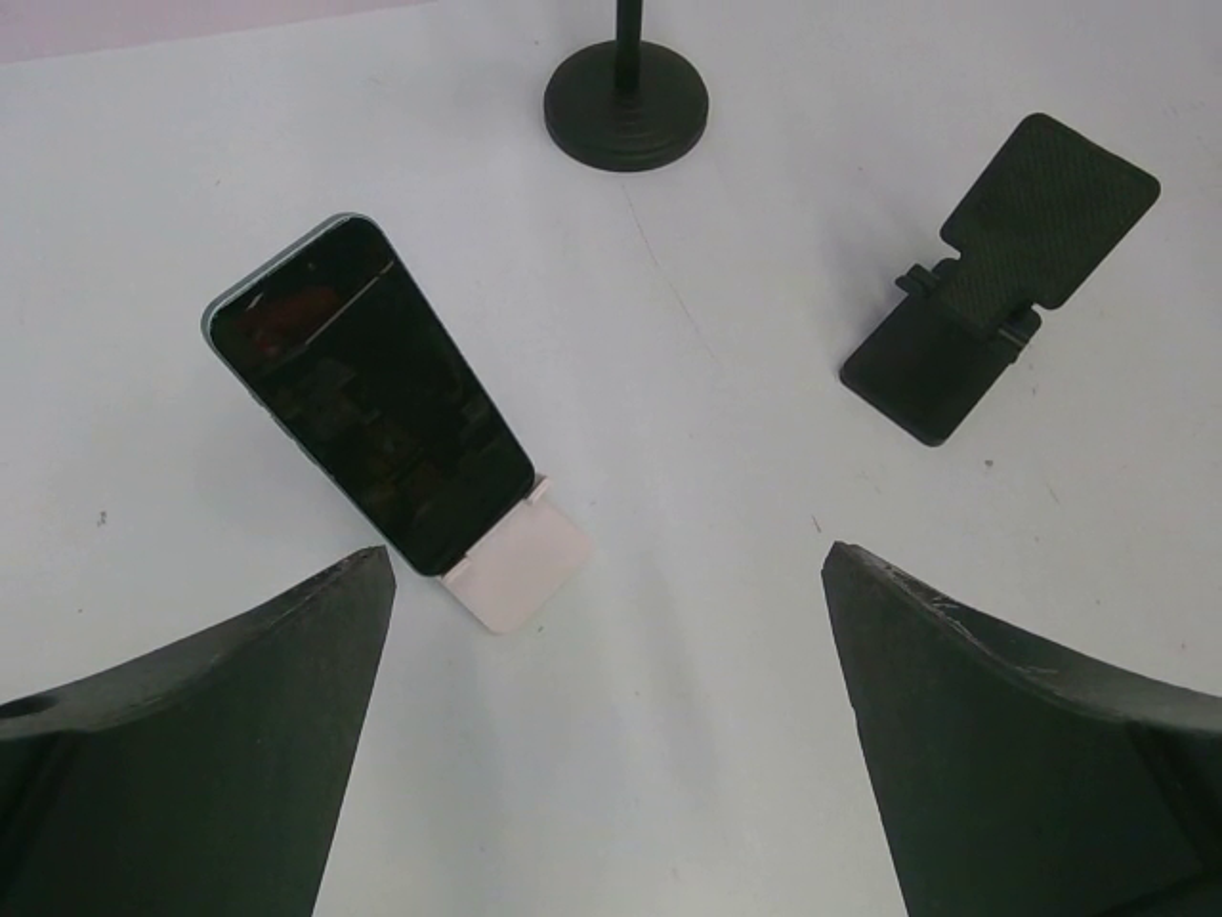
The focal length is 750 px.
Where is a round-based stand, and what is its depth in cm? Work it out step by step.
Pixel: (617, 132)
Endpoints: (545, 106), (709, 106)
Apparent span = 709 − 545 = 164 px
Real span ≈ 11.1 cm
Distance from the camera = focal length × real span ÷ apparent span = 750 × 11.1 ÷ 164 = 50.8 cm
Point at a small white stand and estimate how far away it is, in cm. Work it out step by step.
Pixel: (527, 554)
Endpoints: (472, 613), (564, 516)
Apparent span = √((564 − 472)² + (613 − 516)²) = 134 px
Real span ≈ 6.7 cm
Distance from the camera = focal length × real span ÷ apparent span = 750 × 6.7 ÷ 134 = 37.5 cm
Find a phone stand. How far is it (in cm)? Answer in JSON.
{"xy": [1051, 209], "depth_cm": 34.6}
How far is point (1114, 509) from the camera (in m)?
0.40
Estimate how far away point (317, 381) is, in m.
0.27
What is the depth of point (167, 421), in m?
0.42
